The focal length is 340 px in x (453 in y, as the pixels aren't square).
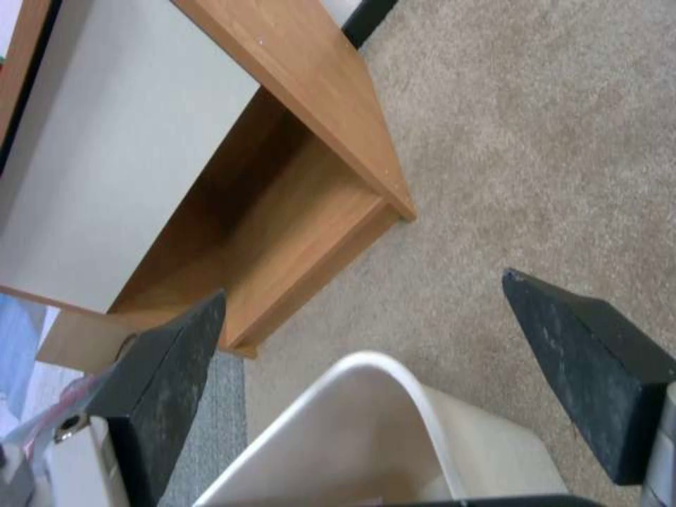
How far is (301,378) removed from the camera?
1.965 feet

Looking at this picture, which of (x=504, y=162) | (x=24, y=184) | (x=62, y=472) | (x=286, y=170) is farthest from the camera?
(x=286, y=170)

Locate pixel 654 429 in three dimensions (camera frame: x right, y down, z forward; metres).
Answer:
(0.067, 0.028, 0.073)

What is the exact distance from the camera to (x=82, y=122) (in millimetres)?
330

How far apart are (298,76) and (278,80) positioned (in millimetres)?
55

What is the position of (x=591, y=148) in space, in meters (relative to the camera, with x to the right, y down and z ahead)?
(0.297, -0.095, 0.401)

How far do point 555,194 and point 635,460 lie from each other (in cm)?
39.9

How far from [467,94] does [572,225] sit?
9.13 inches

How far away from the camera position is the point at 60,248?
16.44 inches

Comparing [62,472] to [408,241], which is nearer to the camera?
[62,472]

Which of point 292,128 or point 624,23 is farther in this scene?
point 292,128

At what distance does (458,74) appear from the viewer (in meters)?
0.56

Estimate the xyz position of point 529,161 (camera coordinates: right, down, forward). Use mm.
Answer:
(247, -92, 443)

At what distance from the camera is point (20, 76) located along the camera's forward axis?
0.28 metres

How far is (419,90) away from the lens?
0.61 meters

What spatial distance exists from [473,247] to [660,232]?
186 millimetres

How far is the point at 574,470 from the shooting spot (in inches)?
13.09

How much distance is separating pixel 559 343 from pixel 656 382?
0.081 ft

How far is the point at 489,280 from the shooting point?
435 mm

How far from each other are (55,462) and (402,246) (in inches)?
19.65

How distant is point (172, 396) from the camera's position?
0.286 feet

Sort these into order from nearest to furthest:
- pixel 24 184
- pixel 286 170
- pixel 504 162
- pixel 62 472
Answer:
pixel 62 472, pixel 24 184, pixel 504 162, pixel 286 170

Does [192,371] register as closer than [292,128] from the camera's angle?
Yes
